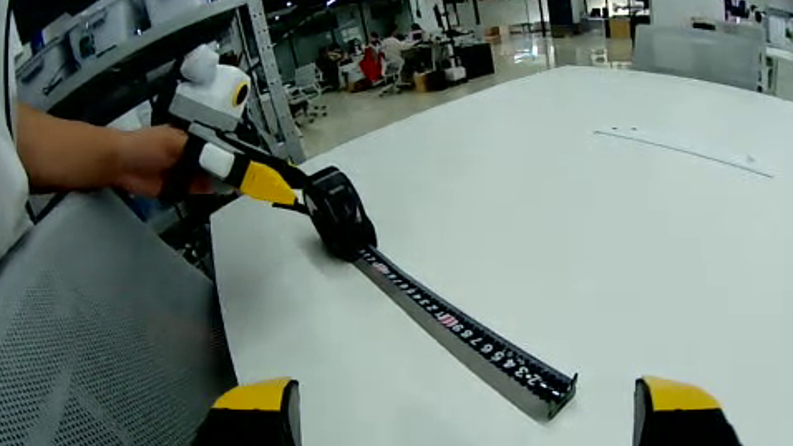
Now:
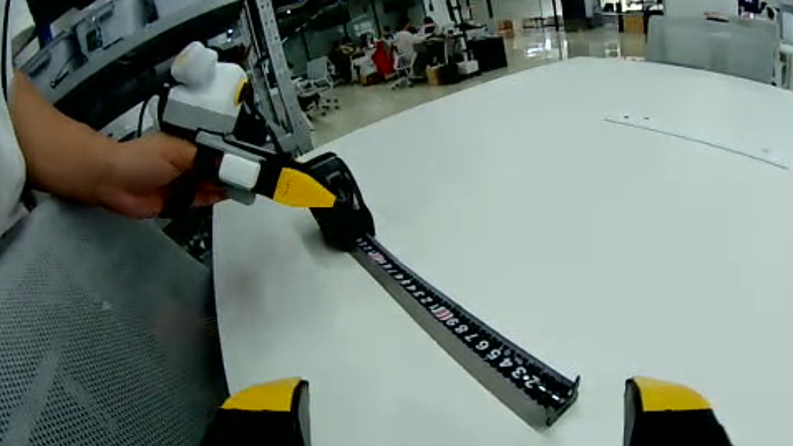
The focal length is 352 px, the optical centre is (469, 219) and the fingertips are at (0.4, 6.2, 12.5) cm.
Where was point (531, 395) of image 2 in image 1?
[534, 391]
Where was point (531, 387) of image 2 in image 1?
[534, 384]
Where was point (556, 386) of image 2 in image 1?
[556, 383]
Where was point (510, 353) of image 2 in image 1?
[512, 355]
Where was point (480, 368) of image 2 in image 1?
[485, 370]
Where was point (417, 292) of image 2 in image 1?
[422, 300]
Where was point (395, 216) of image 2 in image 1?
[396, 227]
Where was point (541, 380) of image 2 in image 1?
[542, 378]
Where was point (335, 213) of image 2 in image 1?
[339, 225]
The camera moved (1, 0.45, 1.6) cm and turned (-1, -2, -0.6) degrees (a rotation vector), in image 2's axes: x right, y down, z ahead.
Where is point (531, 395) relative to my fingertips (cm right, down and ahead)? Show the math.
Same point in image 1: (534, 391)
Lens distortion: too large to triangulate
Depth by eye ≈ 16.0 cm
Right of the camera ≈ 3.1 cm
Down from the camera ≈ 8.9 cm
Offset = (right, down, depth) - fingertips = (3.1, 8.9, 16.0) - (0.4, 6.2, 12.5) = (2.7, 2.7, 3.5) cm
If I closed now, would that point be between the fingertips? no
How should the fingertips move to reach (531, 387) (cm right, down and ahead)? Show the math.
Same point in image 1: (534, 384)
Lens distortion: large, but it mostly cancels out here
Corrected for the turn = (534, 384) rotated by (1, 2, 0.6) degrees = (545, 378)
Disparity in x = 545 - 531 = 14 px
Pixels from centre = 545 - 469 = 76 px
Depth = (focal length × move right - pixels from centre × move ahead) / disparity = (352 × 1 - 76 × 1.6) / 14 = (352 - 121.6) / 14 = 230.4 / 14 = 16.5 cm
Right of the camera ≈ 3.2 cm
Down from the camera ≈ 8.7 cm
Offset = (right, down, depth) - fingertips = (3.2, 8.7, 16.5) - (0.4, 6.2, 12.5) = (2.8, 2.5, 4.0) cm
If I closed now, would that point be between the fingertips? no
